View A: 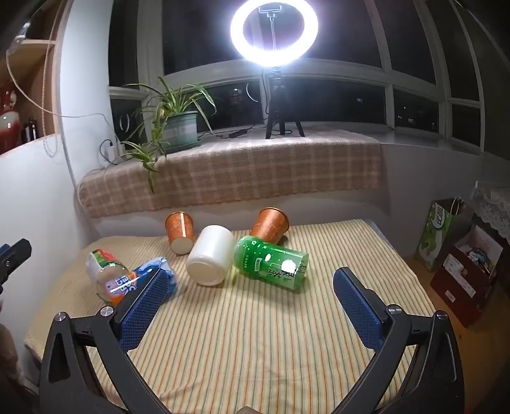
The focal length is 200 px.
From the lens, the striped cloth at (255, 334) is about 23.1 cm away.
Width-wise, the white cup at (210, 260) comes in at 7.4 cm.
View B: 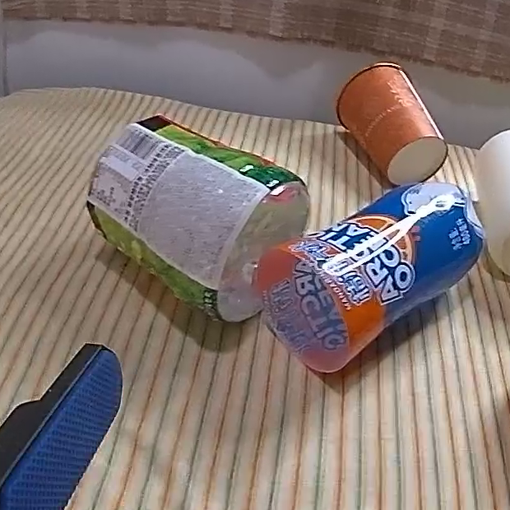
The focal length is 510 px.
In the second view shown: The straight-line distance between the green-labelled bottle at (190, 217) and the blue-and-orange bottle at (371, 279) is 8.6 cm.
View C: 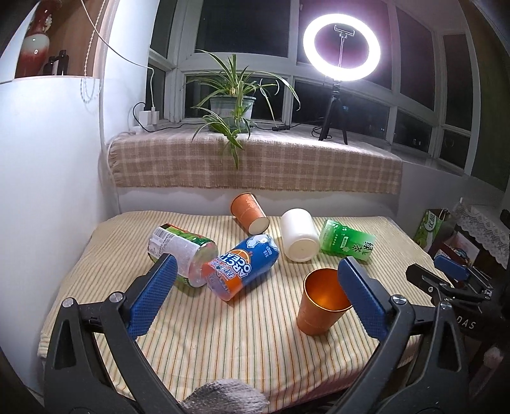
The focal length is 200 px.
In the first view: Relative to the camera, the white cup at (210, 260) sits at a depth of 29.6 cm.
